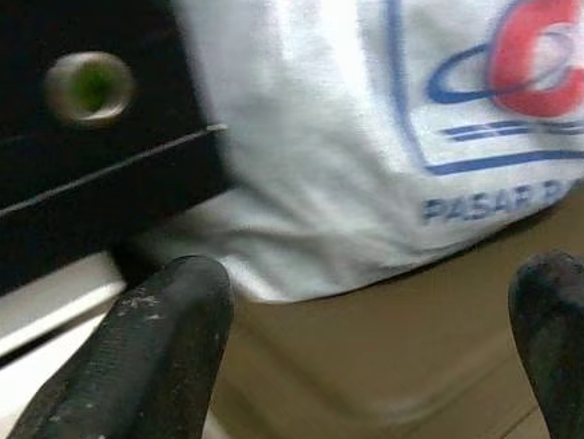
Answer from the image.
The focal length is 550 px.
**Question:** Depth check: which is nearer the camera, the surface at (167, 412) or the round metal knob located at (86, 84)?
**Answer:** surface at (167, 412)

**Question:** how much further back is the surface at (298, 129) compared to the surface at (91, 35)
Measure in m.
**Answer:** 0.047

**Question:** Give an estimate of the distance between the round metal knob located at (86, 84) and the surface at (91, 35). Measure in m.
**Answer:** 0.017

